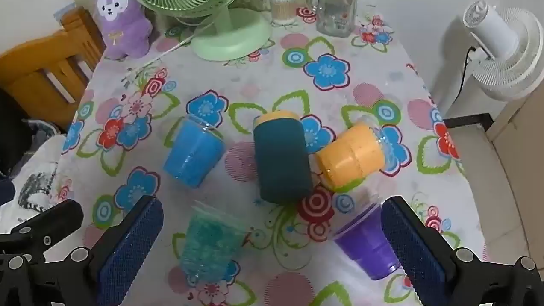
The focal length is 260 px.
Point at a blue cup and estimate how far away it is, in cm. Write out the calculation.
Position in the image: (198, 148)
Edge pixels: (174, 140), (215, 165)
Size in the image = sqrt((215 - 174)**2 + (165 - 140)**2) = 48 px
Actual size ~ 6.3 cm
Distance = focal length * actual size / size in the image = 260 * 6.3 / 48 = 34.1 cm
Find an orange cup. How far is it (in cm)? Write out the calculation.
Position in the image: (355, 155)
Edge pixels: (321, 170), (378, 141)
Size in the image = sqrt((378 - 321)**2 + (170 - 141)**2) = 64 px
Actual size ~ 7.6 cm
Distance = focal length * actual size / size in the image = 260 * 7.6 / 64 = 30.9 cm
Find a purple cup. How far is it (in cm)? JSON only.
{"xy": [362, 240], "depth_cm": 23.4}
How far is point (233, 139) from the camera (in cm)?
39.1
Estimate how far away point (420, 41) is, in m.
0.70
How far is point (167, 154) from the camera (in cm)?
38.5
